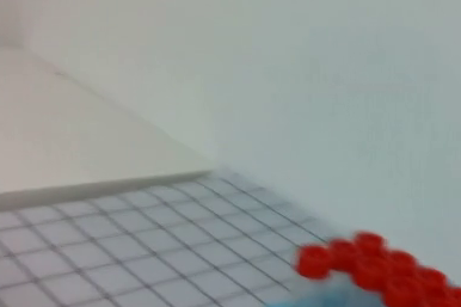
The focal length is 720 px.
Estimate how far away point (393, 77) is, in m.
0.69
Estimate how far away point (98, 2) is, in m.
1.04
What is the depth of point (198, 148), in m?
0.92
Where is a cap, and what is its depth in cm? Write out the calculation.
Pixel: (313, 257)
Endpoints: (296, 262), (331, 262)
Apparent size = 331 - 296 = 35 px
True size ≈ 2.4 cm
Depth = focal length × true size / apparent size = 720 × 2.4 / 35 = 49.4 cm
